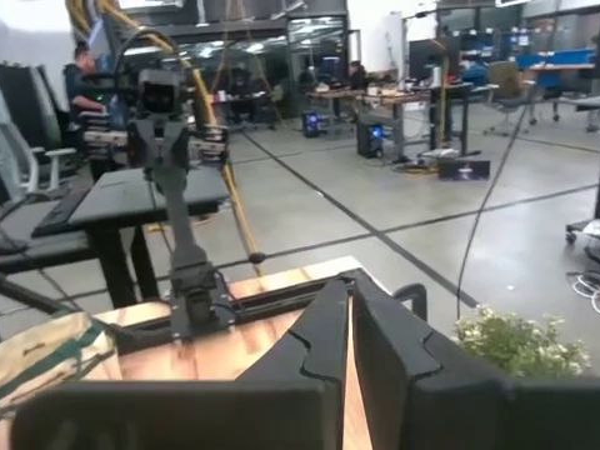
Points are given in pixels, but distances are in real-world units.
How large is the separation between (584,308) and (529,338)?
2212mm

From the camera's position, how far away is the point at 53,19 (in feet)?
16.608

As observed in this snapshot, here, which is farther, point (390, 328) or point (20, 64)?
point (20, 64)

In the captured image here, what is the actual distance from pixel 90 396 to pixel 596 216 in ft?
11.677

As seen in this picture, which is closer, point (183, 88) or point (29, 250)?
point (183, 88)

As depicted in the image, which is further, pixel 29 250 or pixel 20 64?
pixel 20 64

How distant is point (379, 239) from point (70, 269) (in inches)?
97.76

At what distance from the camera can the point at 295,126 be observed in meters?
7.111

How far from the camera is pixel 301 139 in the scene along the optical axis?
7.151 meters

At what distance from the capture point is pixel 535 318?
6.977ft

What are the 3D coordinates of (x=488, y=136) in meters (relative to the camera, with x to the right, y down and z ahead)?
(2.816, -1.318, 5.974)

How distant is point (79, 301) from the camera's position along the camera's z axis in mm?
2765

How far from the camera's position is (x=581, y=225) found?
2771mm

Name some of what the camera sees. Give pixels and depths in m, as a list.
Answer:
- tan gardening bag (28, 363): 0.547 m

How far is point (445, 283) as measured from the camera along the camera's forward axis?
2.549 metres

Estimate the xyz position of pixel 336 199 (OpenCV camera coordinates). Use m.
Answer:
(0.390, -0.269, 4.269)

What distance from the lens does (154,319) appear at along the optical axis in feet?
2.812

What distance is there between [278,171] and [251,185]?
57.1 centimetres
